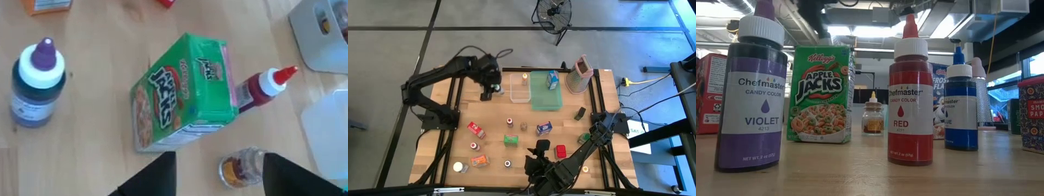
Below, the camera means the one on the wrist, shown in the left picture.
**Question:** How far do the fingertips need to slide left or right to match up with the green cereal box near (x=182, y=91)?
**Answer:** left: 2.1 centimeters

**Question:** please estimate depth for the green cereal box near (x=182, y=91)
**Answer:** 24.2 centimeters

